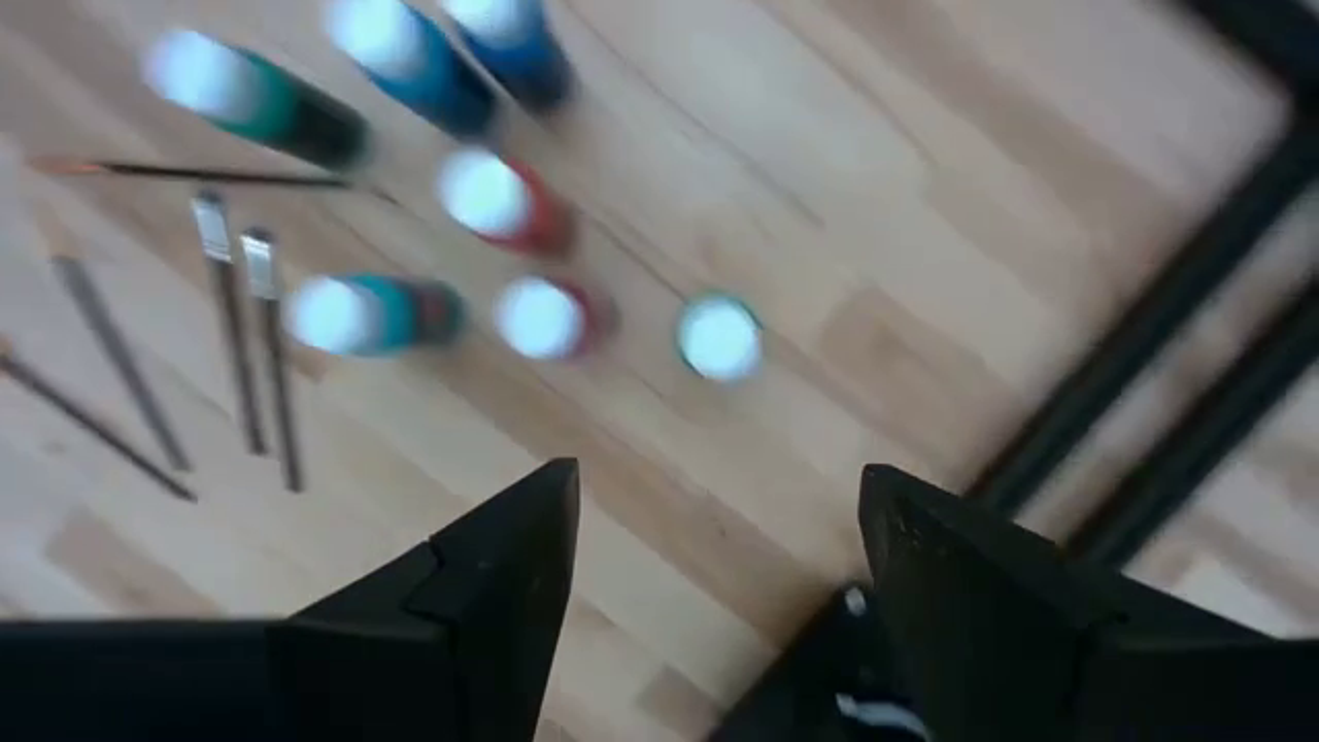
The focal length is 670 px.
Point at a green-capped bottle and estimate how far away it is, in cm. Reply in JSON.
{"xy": [720, 336], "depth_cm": 23.7}
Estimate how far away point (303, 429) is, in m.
0.355
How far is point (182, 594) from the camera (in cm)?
36.8
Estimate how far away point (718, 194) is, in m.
0.329
